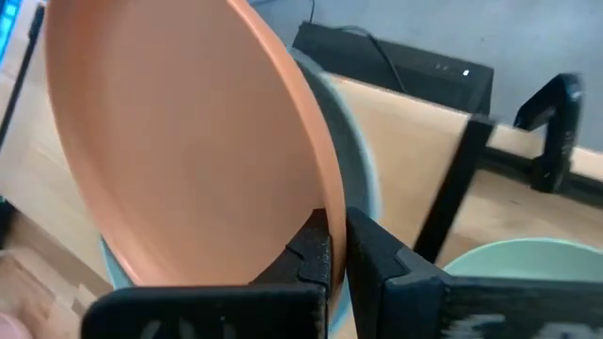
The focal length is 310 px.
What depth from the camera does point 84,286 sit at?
1.517 ft

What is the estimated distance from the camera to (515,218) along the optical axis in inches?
10.60

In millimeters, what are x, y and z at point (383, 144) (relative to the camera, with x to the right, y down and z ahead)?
(43, -15, 173)

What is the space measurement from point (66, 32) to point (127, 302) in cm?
17.7

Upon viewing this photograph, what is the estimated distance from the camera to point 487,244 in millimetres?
275

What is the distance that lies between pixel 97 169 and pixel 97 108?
3.9 cm

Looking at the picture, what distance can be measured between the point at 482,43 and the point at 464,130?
44.69 inches

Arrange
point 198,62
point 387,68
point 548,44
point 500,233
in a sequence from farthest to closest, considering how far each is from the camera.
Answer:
1. point 548,44
2. point 387,68
3. point 500,233
4. point 198,62

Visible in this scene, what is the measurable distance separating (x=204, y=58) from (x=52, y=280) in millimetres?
573

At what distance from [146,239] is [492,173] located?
286 mm

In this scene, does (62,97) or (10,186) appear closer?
(62,97)

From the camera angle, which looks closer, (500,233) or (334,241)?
(334,241)

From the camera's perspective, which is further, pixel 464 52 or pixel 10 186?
pixel 464 52

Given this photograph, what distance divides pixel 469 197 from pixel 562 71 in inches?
38.65

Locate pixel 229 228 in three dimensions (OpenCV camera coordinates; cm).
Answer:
(-3.6, 2.7, 14.2)

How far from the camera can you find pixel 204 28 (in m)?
0.11

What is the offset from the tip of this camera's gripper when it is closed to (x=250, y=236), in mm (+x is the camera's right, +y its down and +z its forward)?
(-36, 11, 26)

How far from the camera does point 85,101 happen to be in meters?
0.17

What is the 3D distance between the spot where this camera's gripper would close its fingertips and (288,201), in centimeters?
1.9

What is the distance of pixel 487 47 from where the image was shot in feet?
3.39

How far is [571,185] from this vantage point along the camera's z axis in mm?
244

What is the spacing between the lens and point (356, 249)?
79 mm

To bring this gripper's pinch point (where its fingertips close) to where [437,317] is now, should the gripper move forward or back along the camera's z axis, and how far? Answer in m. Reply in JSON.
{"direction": "back", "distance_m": 0.067}

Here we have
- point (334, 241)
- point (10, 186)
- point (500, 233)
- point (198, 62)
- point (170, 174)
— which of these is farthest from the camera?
point (10, 186)

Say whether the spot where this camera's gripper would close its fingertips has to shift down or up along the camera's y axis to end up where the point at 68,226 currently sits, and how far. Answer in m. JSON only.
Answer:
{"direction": "down", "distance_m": 0.031}

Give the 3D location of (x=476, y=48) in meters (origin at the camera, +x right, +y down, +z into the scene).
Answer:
(0.583, -0.422, 1.046)

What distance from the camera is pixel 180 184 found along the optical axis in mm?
154
